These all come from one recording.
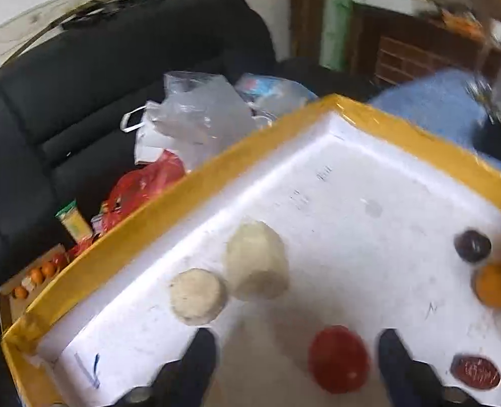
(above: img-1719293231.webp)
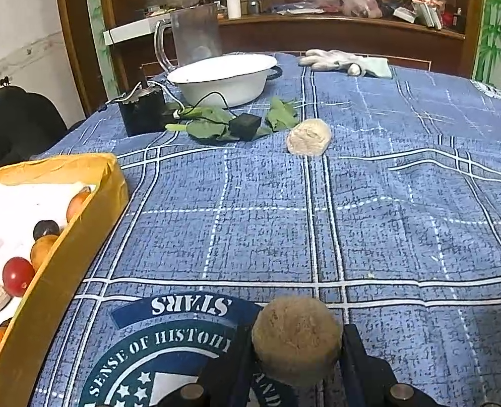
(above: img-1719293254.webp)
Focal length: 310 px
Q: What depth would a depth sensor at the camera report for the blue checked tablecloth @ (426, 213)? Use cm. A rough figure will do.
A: 21 cm.
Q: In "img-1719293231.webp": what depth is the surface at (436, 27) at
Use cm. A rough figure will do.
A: 73 cm.
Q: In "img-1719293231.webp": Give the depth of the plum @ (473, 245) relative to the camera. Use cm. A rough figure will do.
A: 17 cm.
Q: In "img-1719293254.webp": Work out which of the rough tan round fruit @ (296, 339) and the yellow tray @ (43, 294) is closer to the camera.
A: The rough tan round fruit.
